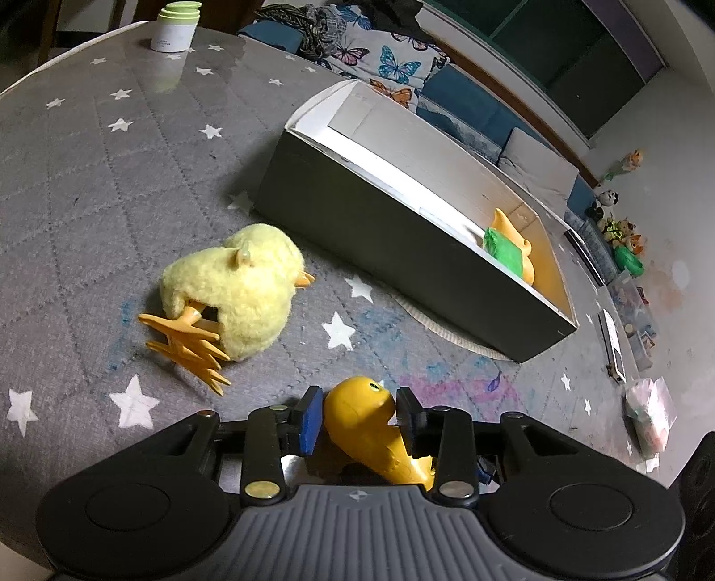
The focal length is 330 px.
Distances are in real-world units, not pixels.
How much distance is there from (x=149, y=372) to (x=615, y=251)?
2571 mm

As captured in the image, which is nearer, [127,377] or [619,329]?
[127,377]

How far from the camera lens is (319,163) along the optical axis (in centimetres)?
18.2

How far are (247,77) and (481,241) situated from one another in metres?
0.367

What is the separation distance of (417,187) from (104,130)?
1.094 ft

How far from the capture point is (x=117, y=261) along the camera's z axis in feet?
0.503

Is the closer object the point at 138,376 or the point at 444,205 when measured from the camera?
the point at 138,376

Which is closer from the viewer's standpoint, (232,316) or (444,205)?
(232,316)

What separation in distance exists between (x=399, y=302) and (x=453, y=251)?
0.200 feet

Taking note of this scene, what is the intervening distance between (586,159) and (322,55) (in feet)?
8.415

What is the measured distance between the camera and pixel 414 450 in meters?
0.106

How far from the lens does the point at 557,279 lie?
29.5 centimetres

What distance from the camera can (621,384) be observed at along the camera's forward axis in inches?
17.23

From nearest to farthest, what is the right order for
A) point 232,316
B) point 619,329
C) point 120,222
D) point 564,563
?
point 564,563 < point 232,316 < point 120,222 < point 619,329

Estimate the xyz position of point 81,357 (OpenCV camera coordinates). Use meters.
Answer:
(-0.139, 0.021, 0.121)

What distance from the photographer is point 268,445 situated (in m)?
0.077

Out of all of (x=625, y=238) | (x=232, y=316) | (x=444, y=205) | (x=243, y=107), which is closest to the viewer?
(x=232, y=316)

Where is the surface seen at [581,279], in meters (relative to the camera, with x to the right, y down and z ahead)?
(0.457, -0.072, 0.573)

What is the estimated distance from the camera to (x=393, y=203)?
19.2 cm

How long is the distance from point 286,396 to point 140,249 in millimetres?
124

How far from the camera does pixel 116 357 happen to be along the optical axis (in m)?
0.132

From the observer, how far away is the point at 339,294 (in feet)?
0.739

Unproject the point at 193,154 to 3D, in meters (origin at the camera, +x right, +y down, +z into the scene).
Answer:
(-0.135, -0.130, 0.222)
